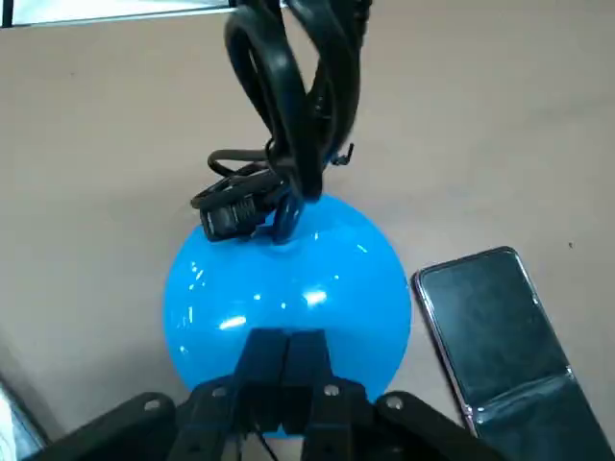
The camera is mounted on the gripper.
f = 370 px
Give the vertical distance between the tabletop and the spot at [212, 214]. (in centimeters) 5.0 cm
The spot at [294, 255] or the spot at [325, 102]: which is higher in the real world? the spot at [325, 102]
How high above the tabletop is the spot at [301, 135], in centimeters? 15.7 cm
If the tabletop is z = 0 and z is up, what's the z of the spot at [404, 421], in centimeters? 12.5 cm
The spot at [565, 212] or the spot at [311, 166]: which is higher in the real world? the spot at [311, 166]
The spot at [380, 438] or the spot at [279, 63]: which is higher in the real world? the spot at [279, 63]
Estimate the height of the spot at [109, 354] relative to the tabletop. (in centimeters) 0.0 cm
